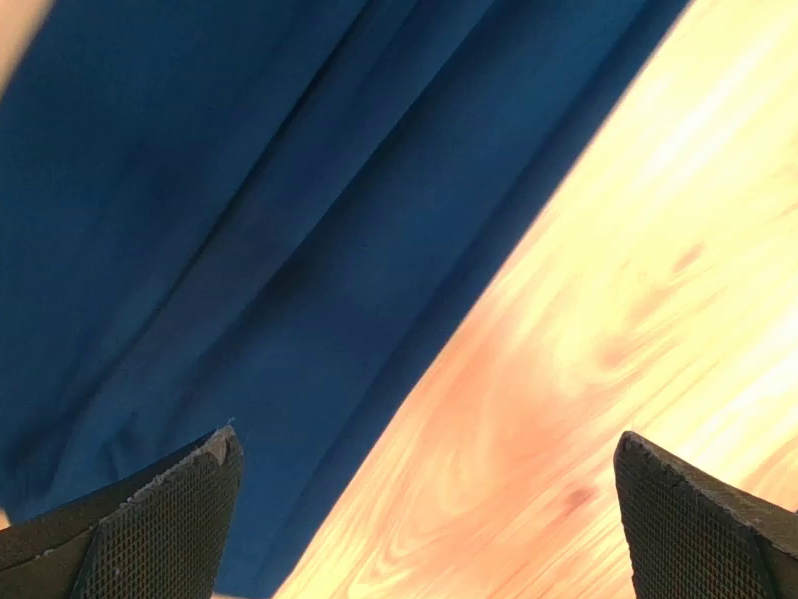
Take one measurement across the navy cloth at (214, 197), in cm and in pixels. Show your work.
Actual span ≈ 17.3 cm
Endpoints: (21, 63), (436, 351)
Apparent span = √((436 − 21)² + (351 − 63)²) = 505 px
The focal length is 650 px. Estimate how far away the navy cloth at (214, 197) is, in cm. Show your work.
Distance from the camera = focal length × actual span ÷ apparent span = 650 × 17.3 ÷ 505 = 22.3 cm
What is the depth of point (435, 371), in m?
0.28
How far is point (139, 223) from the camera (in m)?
0.23
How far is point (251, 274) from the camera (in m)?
0.24
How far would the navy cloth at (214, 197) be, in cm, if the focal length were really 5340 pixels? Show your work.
Distance from the camera = focal length × actual span ÷ apparent span = 5340 × 17.3 ÷ 505 = 182.9 cm
